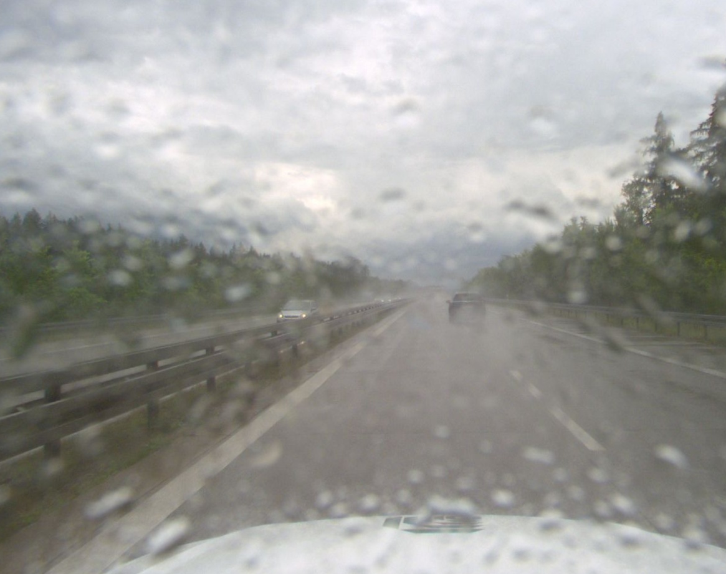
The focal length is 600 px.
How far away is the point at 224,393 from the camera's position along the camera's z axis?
33.3 ft

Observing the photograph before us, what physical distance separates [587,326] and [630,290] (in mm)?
6907

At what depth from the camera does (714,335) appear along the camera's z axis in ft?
51.8

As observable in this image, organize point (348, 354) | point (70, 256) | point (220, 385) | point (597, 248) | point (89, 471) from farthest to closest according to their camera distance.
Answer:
point (597, 248) > point (70, 256) > point (348, 354) > point (220, 385) > point (89, 471)

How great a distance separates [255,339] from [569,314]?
109ft

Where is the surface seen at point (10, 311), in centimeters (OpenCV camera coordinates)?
(-1592, 112, 2956)

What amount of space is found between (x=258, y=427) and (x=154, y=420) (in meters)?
1.42

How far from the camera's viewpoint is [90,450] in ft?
21.7

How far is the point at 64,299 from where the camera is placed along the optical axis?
33.3 m

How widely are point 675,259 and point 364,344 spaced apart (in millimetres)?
16832

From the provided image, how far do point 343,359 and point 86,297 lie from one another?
2539 cm

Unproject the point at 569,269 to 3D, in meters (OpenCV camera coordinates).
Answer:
(14.31, -1.18, 40.12)

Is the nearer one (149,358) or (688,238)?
(149,358)

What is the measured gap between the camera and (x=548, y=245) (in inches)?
1593

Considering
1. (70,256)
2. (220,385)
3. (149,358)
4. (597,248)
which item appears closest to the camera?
(149,358)

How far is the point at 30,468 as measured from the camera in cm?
622

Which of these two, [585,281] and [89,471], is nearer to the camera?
[89,471]

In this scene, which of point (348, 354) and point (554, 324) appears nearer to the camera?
point (348, 354)

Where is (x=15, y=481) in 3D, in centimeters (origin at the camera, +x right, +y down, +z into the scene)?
(-300, 169, 565)

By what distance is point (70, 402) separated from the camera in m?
5.51

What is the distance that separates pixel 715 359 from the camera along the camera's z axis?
15.5m

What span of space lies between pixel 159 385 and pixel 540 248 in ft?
121

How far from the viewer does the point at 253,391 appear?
9883mm
